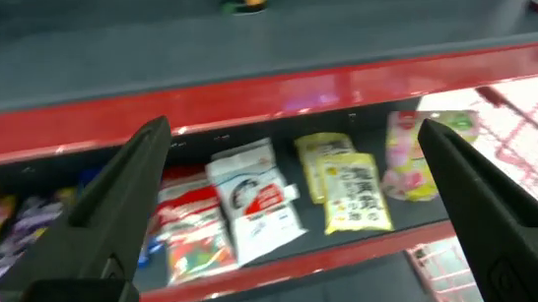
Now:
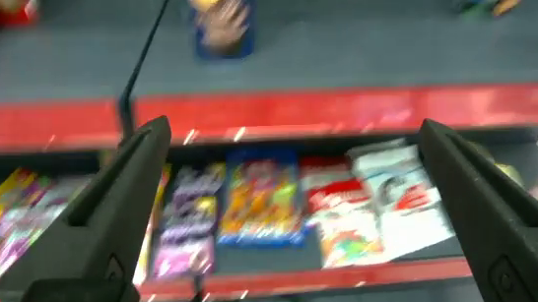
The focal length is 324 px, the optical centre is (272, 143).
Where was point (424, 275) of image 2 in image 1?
[280, 276]
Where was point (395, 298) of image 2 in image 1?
[297, 296]
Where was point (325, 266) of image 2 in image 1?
[170, 282]
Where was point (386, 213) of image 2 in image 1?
[238, 219]
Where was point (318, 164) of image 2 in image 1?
[179, 174]
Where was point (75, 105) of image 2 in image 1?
out of view
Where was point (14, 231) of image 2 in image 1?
out of view
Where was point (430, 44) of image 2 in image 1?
[154, 50]
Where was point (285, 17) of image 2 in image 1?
[23, 33]
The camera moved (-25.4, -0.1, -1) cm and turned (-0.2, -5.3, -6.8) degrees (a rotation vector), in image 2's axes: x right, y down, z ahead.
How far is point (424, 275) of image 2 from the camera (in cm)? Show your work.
In image 1: (280, 276)
Lens distortion: small
With the camera's turn undone = (280, 276) rotated by (0.2, 5.3, 6.8) degrees = (294, 277)
Shift in x = 294 − 424 = -130 px
Pixels from centre = 294 − 272 = 22 px
Depth = (focal length × move right − pixels from centre × move ahead) ÷ shift = (324 × (-25.4) − 22 × (-1)) ÷ (-130) = (-8229.6 − (-22)) ÷ (-130) = -8207.6 ÷ (-130) = 63.1 cm
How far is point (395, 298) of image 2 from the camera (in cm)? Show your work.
In image 1: (297, 296)
Lens distortion: small
With the camera's turn undone = (297, 296) rotated by (0.2, 5.3, 6.8) degrees = (309, 300)
Shift in x = 309 − 395 = -86 px
Pixels from centre = 309 − 272 = 37 px
Depth = (focal length × move right − pixels from centre × move ahead) ÷ shift = (324 × (-25.4) − 37 × (-1)) ÷ (-86) = (-8229.6 − (-37)) ÷ (-86) = -8192.6 ÷ (-86) = 95.3 cm
